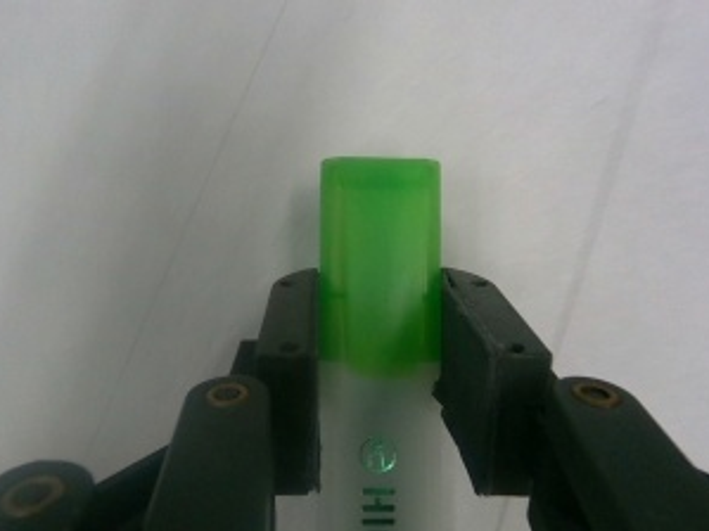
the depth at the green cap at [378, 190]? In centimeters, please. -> 8.9 centimeters, roughly.
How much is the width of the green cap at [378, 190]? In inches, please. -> Best guess: 0.8 inches.
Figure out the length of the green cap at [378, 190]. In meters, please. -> 0.037 meters.
